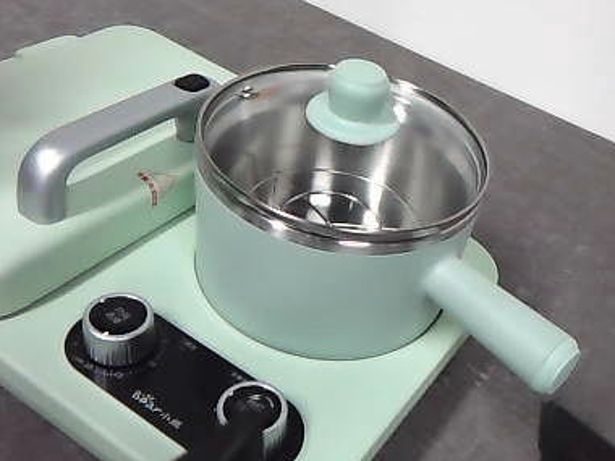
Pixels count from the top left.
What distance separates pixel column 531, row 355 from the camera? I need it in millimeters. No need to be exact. The distance from the camera to pixel column 531, row 355 is 332 mm.
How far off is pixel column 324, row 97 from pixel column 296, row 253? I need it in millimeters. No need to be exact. The vector from pixel column 296, row 253 to pixel column 324, row 97 has a length of 86 mm.
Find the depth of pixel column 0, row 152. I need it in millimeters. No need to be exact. As far as I can tell, pixel column 0, row 152 is 439 mm from the camera.
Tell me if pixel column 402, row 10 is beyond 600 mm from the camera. Yes
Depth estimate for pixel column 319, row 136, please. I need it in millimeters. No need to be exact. Pixel column 319, row 136 sits 417 mm from the camera.
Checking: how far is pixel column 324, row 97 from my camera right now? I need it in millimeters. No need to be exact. The camera's distance to pixel column 324, row 97 comes out to 379 mm.
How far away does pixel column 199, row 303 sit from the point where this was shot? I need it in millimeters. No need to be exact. Measured from the camera, pixel column 199, row 303 is 413 mm away.
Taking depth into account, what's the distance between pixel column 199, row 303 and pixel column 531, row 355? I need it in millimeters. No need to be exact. A string stretched from pixel column 199, row 303 to pixel column 531, row 355 would measure 184 mm.
